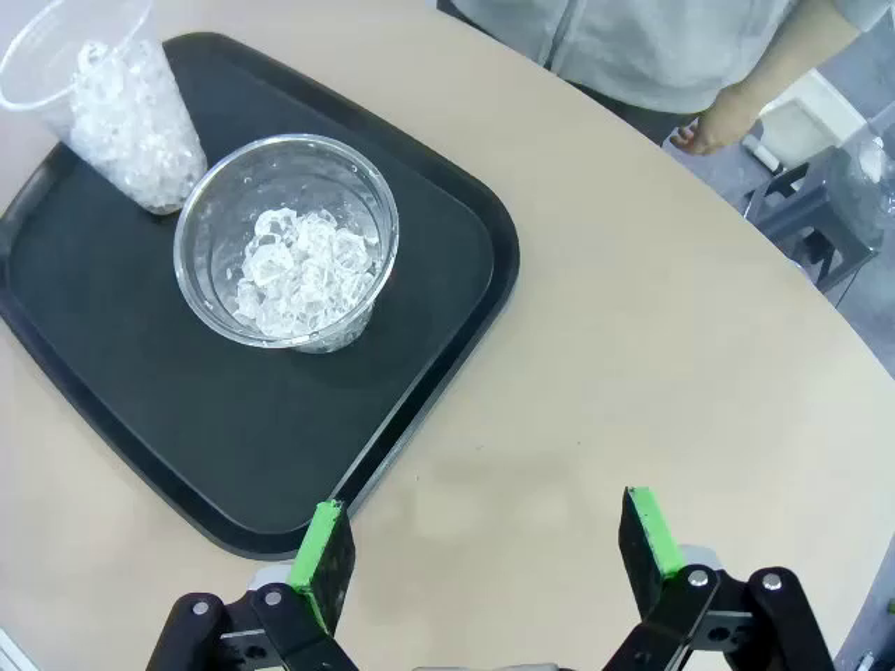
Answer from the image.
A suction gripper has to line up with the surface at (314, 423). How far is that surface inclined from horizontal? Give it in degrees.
0°
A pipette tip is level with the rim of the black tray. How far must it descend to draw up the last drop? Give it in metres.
0.013 metres
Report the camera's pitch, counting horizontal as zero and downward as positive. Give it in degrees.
76°
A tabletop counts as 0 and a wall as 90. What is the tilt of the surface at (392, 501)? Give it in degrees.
0°
